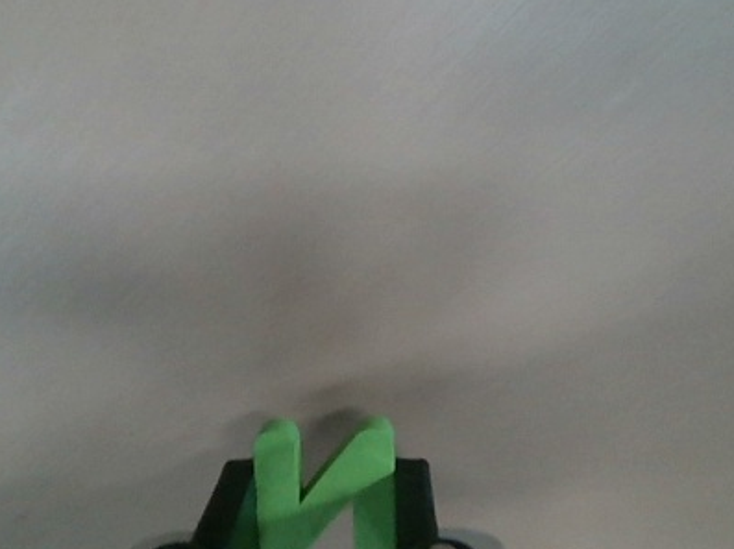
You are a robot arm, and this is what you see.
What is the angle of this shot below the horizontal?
roughly 78 degrees

